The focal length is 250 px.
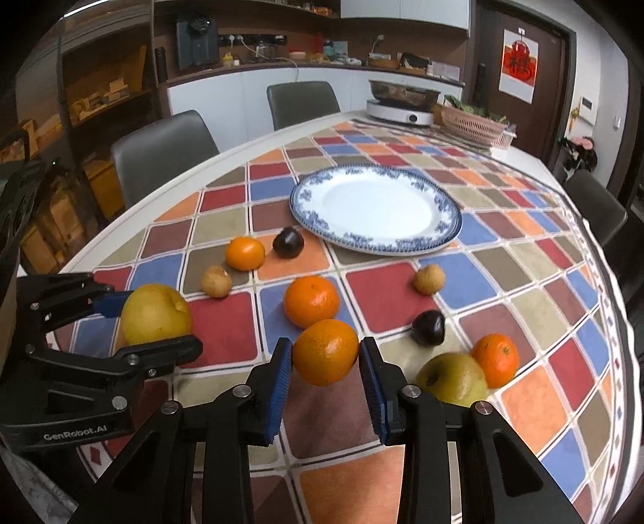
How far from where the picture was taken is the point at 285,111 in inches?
30.32

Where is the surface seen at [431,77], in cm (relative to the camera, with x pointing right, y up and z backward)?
(79.2, 149.6, -127.7)

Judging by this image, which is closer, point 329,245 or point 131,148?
point 329,245

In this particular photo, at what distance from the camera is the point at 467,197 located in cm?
34.0

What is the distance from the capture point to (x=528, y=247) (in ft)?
0.85

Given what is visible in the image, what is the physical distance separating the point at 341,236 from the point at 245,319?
0.12 meters

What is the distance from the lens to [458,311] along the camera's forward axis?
193 millimetres

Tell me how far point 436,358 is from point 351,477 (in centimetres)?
8.9

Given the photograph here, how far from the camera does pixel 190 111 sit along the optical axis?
65.3 cm

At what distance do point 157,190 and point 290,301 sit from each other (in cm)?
39.8

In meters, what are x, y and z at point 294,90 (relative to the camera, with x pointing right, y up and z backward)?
(-0.123, 0.736, -0.766)

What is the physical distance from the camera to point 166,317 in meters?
0.11

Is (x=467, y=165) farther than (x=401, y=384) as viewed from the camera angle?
Yes

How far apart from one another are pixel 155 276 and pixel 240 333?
0.431 ft

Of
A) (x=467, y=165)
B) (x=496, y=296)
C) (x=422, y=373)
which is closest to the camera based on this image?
(x=422, y=373)

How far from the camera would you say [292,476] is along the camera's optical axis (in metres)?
0.11

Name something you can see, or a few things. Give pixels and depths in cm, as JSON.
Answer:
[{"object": "blue-rimmed white plate", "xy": [447, 201], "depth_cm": 29.8}, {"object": "checkered cloth", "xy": [523, 282], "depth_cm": 21.6}, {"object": "woven basket", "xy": [471, 121], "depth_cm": 52.2}, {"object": "hotpot cooker", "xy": [401, 107], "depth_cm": 64.5}, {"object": "green apple", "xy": [451, 379], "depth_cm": 11.2}]

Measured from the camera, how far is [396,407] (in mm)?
69
